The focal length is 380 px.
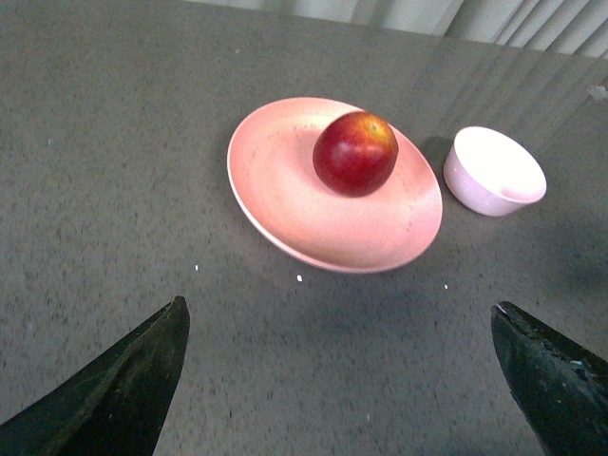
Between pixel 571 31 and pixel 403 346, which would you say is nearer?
pixel 403 346

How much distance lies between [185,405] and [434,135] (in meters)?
0.43

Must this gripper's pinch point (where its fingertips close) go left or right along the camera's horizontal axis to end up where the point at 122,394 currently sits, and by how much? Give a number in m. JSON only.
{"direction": "left", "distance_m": 0.043}

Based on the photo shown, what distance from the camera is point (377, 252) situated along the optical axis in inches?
13.85

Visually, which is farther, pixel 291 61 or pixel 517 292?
pixel 291 61

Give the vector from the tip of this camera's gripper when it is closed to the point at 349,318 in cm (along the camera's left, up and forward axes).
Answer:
(-2.8, -4.8, 20.9)

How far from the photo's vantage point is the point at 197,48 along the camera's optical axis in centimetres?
46.7

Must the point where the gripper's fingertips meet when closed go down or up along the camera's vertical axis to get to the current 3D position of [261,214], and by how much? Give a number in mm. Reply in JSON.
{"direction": "up", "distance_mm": 39}

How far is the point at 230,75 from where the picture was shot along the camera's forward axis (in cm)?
45.4

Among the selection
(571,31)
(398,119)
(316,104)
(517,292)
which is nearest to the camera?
(517,292)

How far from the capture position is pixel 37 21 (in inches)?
16.38

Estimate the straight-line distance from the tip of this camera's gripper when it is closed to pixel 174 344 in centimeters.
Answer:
4.2

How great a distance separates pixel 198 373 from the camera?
0.26 meters

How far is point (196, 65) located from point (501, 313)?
1.480ft

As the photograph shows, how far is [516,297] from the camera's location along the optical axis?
0.37m

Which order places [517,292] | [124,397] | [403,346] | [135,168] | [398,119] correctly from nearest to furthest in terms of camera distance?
[124,397], [403,346], [135,168], [517,292], [398,119]

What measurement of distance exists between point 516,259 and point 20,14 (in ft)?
1.97

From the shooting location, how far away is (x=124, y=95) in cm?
38.8

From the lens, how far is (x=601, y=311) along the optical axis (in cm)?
38.7

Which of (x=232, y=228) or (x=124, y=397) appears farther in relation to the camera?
(x=232, y=228)

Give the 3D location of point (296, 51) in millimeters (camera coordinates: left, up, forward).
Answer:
(9, 254, 527)

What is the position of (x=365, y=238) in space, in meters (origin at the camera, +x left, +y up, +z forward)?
(-0.058, -0.005, 0.360)

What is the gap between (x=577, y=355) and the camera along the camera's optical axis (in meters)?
0.08

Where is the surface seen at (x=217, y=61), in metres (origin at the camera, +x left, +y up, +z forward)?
(0.106, 0.212, 0.464)

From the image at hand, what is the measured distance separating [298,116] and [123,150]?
0.19 meters

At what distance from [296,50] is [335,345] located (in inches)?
16.39

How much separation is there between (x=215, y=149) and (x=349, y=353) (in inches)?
9.07
